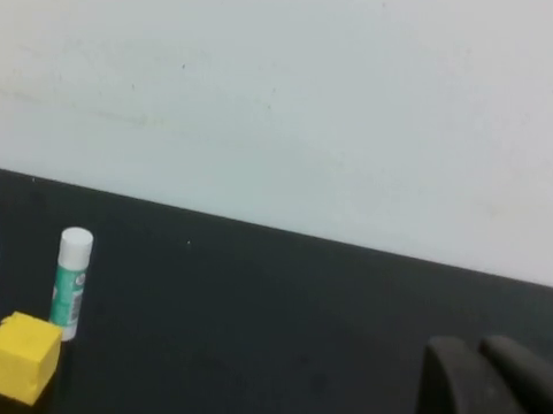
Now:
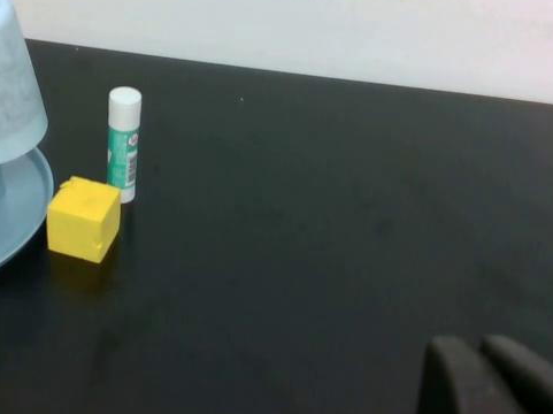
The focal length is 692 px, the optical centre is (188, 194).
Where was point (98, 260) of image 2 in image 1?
[31, 401]
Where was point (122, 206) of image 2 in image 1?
[62, 345]
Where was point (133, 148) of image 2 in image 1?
[80, 288]
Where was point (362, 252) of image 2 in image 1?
[297, 409]
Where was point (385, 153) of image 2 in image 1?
[323, 308]
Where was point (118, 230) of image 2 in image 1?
[55, 370]
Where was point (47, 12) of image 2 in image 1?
[10, 143]
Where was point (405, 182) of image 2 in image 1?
[340, 338]
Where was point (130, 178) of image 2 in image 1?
[73, 317]
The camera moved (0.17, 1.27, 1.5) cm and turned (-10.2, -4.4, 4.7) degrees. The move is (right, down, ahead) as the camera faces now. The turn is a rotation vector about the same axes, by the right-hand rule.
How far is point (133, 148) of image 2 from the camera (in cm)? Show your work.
Same point in image 1: (80, 288)
Lens distortion: small
With the camera's turn undone = (80, 288) rotated by (10.2, 4.4, -4.7) degrees = (138, 170)
Shift in y = 170 - 148 = 22 px
Pixels from centre = 170 - 194 = -24 px
Depth = (focal length * move down - pixels from centre * move ahead) / shift = (692 * 1.27 - (-24) * 1.5) / 22 = (878.84 - (-36)) / 22 = 914.84 / 22 = 41.6 cm
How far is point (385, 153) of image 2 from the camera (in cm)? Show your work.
Same point in image 1: (323, 308)
Lens distortion: small
With the camera's turn undone = (323, 308) rotated by (10.2, 4.4, -4.7) degrees = (381, 171)
Shift in y = 171 - 153 = 18 px
Pixels from centre = 171 - 194 = -23 px
Depth = (focal length * move down - pixels from centre * move ahead) / shift = (692 * 1.27 - (-23) * 1.5) / 18 = (878.84 - (-34.5)) / 18 = 913.34 / 18 = 50.7 cm
